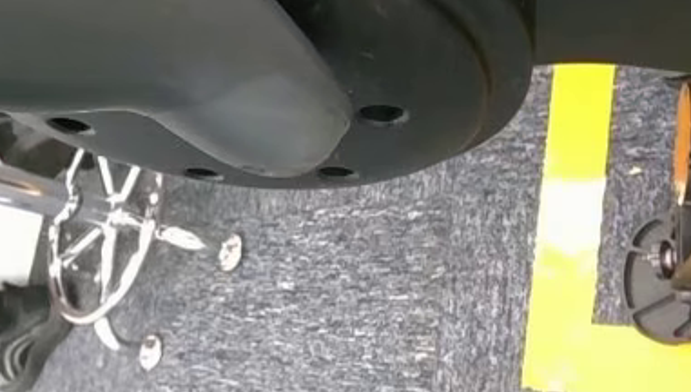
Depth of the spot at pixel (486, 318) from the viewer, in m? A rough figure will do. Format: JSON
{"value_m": 0.83}
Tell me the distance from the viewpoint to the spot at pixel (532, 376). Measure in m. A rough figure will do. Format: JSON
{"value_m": 0.76}
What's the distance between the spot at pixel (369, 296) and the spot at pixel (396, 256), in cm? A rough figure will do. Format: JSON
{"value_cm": 6}
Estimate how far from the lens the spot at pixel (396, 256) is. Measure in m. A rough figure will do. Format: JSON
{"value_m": 0.95}
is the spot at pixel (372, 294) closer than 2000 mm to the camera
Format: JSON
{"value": true}
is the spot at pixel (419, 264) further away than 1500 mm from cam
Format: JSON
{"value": false}
